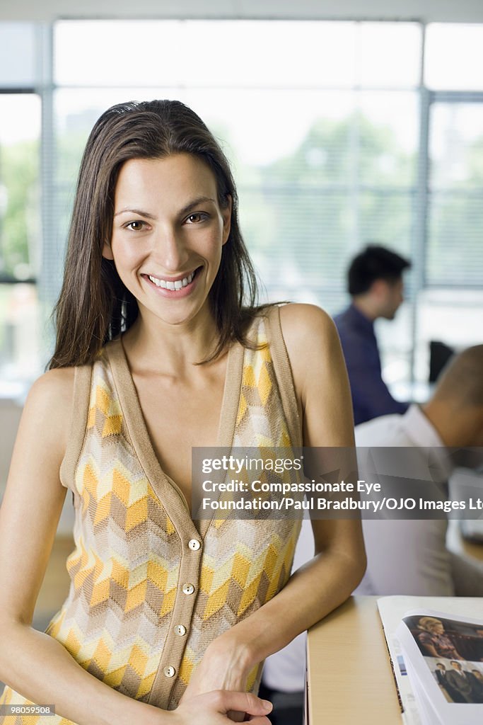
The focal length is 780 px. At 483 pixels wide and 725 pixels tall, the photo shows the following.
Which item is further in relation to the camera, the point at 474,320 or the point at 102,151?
the point at 474,320

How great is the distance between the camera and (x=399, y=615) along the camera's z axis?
102 centimetres

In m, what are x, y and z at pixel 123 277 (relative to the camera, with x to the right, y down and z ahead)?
(-0.16, -0.12, 1.07)

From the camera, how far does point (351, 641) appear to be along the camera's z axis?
0.97 metres

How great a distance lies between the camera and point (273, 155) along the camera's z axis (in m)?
4.23

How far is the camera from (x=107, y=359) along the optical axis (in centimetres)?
114

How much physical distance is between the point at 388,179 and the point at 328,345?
333 centimetres

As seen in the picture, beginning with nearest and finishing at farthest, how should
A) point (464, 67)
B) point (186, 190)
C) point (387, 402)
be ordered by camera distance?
point (186, 190)
point (387, 402)
point (464, 67)

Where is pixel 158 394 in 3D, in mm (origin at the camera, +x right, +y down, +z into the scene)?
(-122, 46, 1146)

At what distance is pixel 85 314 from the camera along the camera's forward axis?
3.71 ft

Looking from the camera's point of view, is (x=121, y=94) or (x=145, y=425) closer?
(x=145, y=425)

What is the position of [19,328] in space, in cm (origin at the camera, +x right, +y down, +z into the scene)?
(-128, -19, 449)

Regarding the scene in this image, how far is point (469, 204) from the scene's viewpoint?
4238mm

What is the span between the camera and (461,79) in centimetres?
414

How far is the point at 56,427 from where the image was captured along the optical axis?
106 cm

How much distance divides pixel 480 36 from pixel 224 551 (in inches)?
150

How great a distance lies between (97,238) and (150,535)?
0.41 m

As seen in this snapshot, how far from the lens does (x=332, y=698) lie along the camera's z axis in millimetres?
832

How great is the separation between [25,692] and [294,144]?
363cm

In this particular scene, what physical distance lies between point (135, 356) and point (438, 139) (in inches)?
137

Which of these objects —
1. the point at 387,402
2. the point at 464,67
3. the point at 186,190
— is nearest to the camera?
the point at 186,190

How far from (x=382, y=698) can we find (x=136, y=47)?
13.0 ft

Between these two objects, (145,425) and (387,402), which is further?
(387,402)
